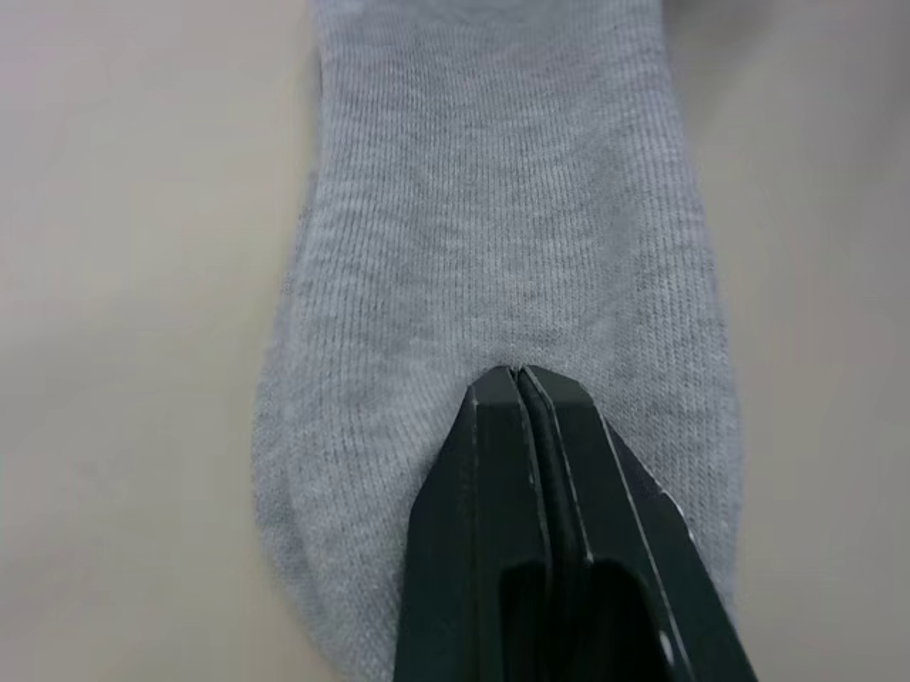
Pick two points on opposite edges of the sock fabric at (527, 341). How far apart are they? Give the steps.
Physical span ≈ 7.6 cm
Edges: (273, 341), (725, 341)
Span in pixels = 725 - 273 = 452 px
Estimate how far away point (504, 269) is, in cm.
10.5
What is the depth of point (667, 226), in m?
0.10
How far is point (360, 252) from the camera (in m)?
0.10
